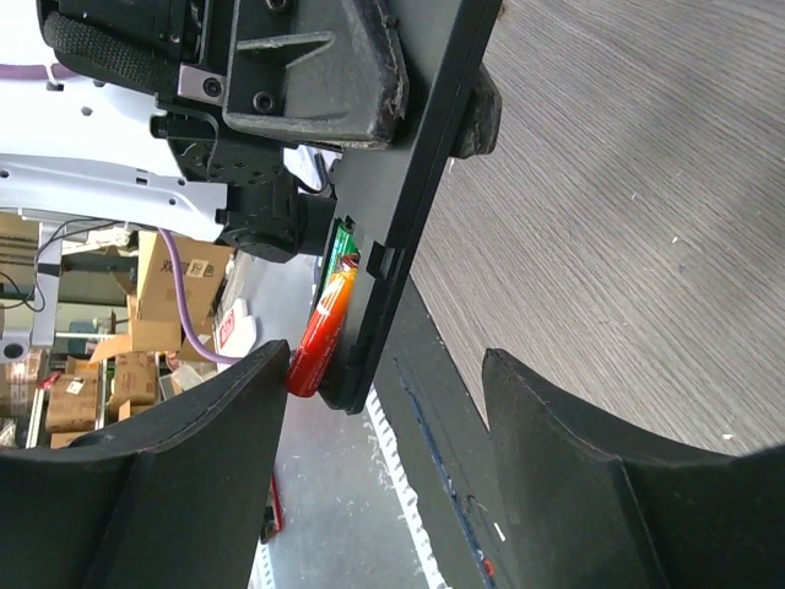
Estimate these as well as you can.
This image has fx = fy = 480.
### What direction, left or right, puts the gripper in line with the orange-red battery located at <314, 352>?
Left

